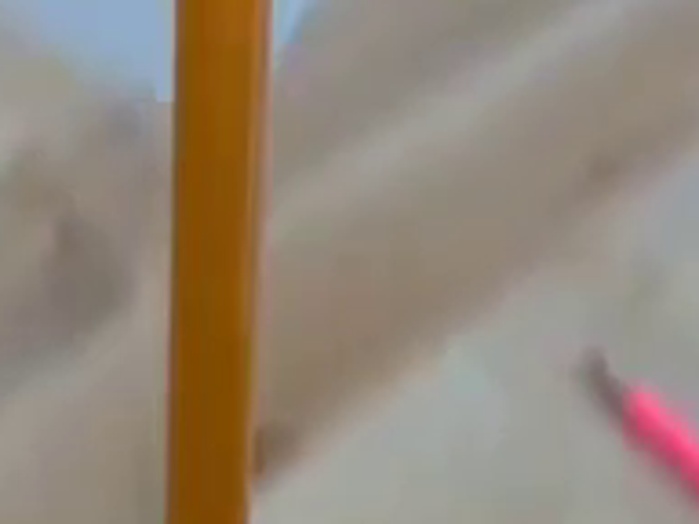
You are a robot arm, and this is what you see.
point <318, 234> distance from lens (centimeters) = 26.3
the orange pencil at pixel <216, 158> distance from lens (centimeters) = 9.4
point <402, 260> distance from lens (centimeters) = 27.0
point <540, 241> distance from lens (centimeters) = 28.9
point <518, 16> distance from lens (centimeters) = 31.3
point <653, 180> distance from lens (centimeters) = 31.2
